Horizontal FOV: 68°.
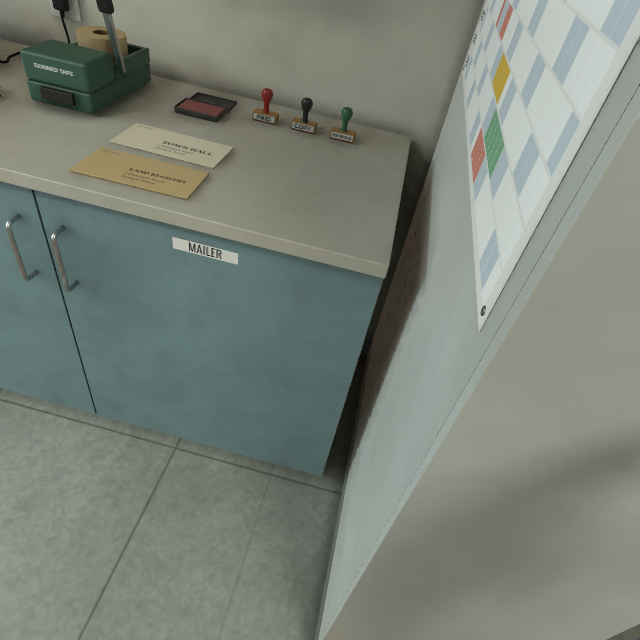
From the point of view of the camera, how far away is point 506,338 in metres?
0.364

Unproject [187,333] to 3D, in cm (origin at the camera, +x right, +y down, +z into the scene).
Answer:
(-29.8, 3.0, 106.3)

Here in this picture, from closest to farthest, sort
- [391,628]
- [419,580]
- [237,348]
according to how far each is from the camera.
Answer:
[419,580], [391,628], [237,348]

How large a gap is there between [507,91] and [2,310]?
1180 millimetres

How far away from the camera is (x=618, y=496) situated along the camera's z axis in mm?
462

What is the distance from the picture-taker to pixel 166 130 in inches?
41.52

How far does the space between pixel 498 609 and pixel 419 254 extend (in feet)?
2.148

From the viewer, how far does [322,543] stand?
1304mm

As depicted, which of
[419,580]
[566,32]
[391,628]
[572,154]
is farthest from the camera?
[391,628]

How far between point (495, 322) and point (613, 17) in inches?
8.74

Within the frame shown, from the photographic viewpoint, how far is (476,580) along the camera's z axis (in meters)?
0.644

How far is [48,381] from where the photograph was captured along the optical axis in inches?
51.71

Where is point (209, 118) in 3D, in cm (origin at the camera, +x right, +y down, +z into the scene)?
(-26.5, -48.3, 113.3)

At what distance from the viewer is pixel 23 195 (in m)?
0.901

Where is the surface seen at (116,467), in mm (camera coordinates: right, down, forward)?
(-591, 428, 1371)

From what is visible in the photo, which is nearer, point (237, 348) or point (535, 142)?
point (535, 142)

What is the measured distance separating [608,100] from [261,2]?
112.1 cm

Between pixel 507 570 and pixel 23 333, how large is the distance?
118.4cm

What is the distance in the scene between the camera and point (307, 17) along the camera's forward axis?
115.2cm

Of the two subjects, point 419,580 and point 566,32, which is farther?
point 419,580

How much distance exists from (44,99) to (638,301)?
3.947ft

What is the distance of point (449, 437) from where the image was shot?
456 millimetres

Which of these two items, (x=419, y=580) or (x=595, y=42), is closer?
(x=595, y=42)
